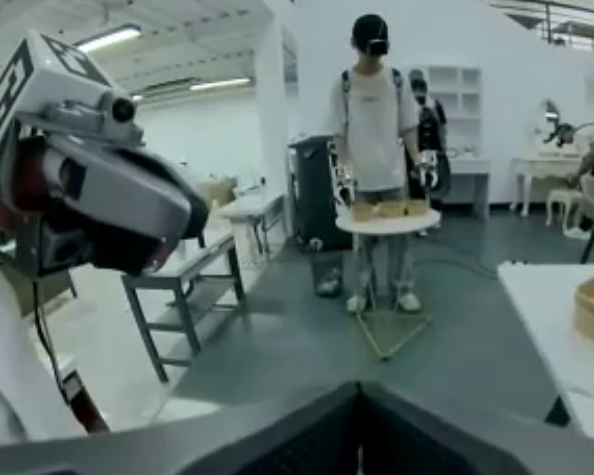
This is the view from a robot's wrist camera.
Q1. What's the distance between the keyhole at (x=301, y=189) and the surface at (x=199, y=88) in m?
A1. Not visible

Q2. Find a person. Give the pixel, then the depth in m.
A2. (x=369, y=161), 1.49 m

